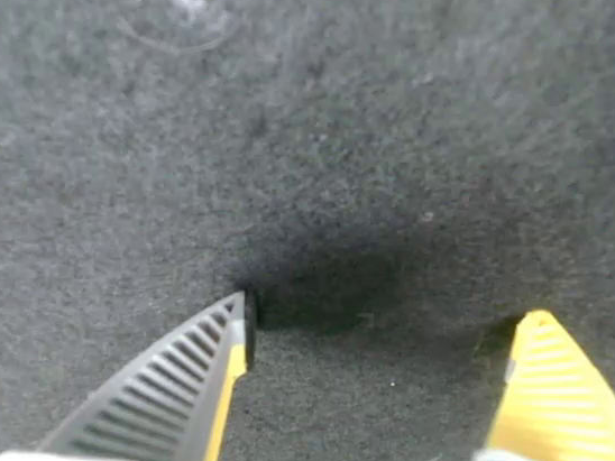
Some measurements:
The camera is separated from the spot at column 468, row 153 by 0.104 m.
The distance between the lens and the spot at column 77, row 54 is 0.097 m.
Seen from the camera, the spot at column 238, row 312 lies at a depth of 0.111 m.
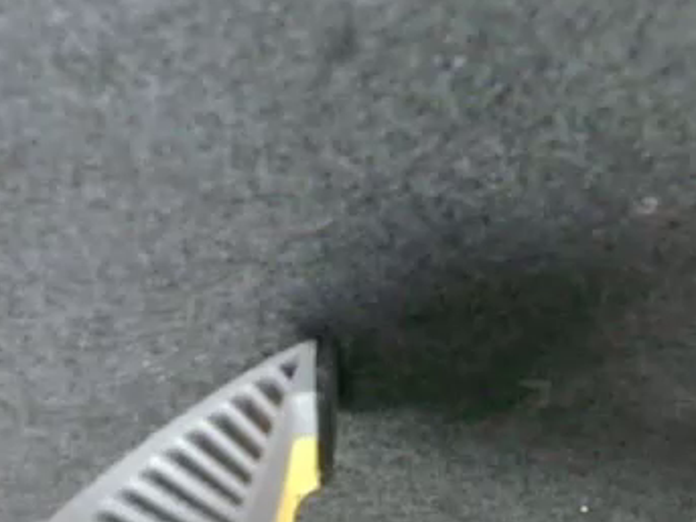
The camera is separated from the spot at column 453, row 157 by 0.111 m.
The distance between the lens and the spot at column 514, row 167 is 0.110 m.
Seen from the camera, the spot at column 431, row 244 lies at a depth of 0.119 m.
